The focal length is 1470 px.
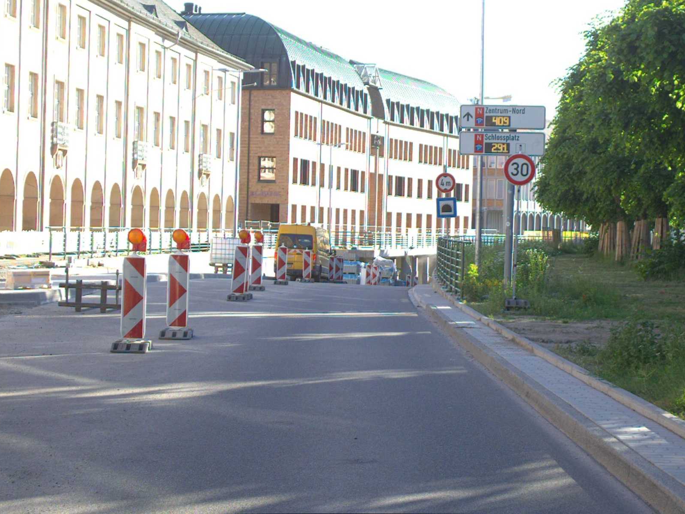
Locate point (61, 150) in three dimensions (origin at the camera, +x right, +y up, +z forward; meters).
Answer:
(-12.91, 4.85, 67.48)

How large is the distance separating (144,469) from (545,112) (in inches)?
885

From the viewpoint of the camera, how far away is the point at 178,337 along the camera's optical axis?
66.6 feet

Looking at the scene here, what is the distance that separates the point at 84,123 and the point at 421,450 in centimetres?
6255

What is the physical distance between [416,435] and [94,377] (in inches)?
194

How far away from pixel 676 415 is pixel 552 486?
234 cm

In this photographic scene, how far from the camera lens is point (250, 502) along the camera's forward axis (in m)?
8.48

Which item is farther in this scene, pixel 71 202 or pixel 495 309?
pixel 71 202

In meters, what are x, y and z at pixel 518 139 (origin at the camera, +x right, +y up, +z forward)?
(3.71, 2.45, 30.92)

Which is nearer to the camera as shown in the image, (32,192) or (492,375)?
(492,375)

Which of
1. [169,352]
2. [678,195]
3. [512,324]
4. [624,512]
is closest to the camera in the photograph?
[624,512]

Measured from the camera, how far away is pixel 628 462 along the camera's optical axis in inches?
366

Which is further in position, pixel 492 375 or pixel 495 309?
pixel 495 309

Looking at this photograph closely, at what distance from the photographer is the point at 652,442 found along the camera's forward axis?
10033mm

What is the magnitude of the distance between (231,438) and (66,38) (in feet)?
194

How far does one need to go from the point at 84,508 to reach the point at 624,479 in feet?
11.1

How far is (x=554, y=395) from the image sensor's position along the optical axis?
1284 cm

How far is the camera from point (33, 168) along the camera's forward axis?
210 feet

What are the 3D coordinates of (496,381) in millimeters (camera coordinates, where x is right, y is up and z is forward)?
(1638, -1309, 15570)

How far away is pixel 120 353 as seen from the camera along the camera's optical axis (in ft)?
58.8

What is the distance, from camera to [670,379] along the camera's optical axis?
1284 centimetres

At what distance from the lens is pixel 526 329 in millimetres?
21412

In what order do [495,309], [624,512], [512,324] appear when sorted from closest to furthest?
[624,512]
[512,324]
[495,309]
